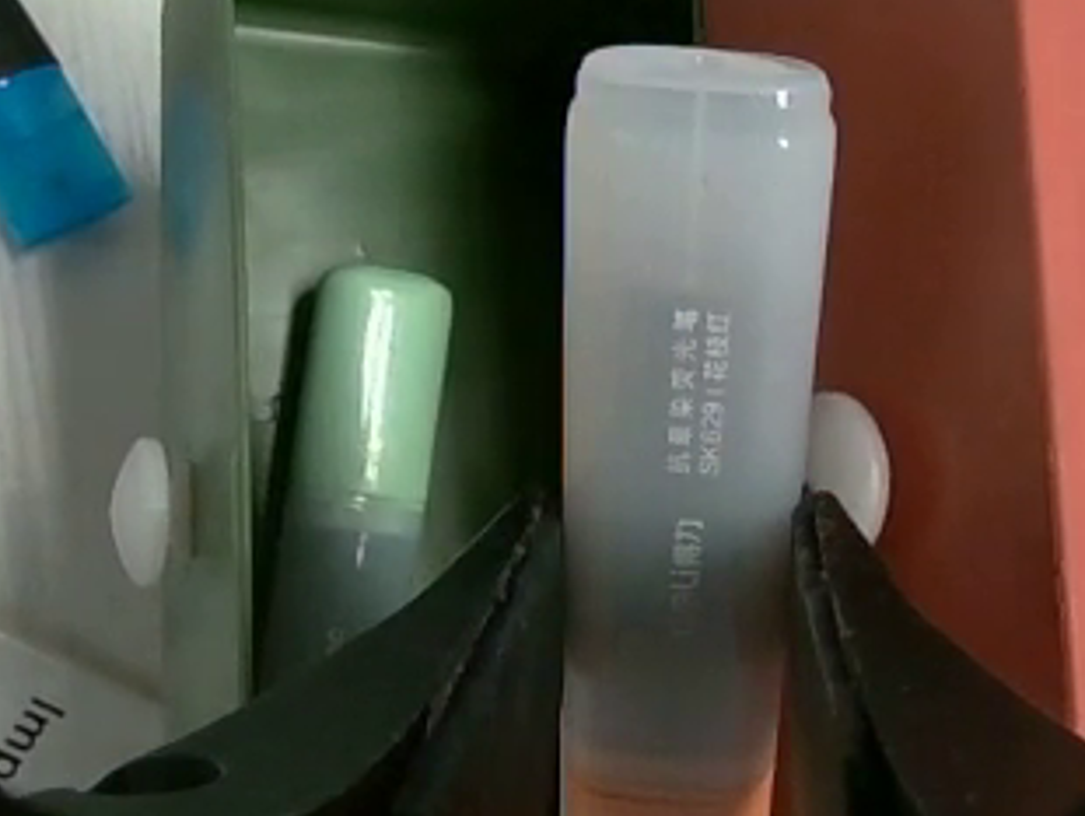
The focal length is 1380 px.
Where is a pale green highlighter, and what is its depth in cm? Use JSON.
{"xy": [362, 457], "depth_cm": 22.9}
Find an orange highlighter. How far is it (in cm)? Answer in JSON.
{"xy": [687, 422], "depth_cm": 12.8}
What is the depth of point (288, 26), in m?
0.249
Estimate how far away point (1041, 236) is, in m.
0.145
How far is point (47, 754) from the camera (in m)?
0.283
